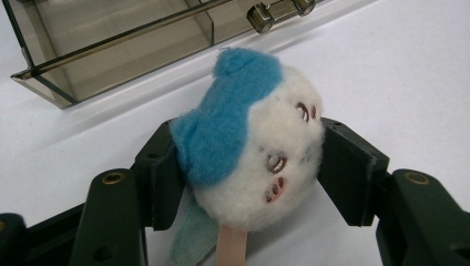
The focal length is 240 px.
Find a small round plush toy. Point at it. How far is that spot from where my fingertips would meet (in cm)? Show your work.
Where the fingertips would meet: pixel (256, 137), depth ≈ 11.2 cm
Small round plush toy: pixel (249, 150), depth ≈ 7.1 cm
Forward = object depth − fingertip depth = 7.1 − 11.2 = -4.1 cm
Right of the fingertips ≈ -0.6 cm
Down from the fingertips ≈ 0.3 cm
Straight-line distance = √(forward² + right² + down²) = √((-4.1)² + (-0.6)² + 0.3²) = 4.2 cm
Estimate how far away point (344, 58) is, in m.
0.131
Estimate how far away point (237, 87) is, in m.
0.073
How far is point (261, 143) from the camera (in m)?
0.071
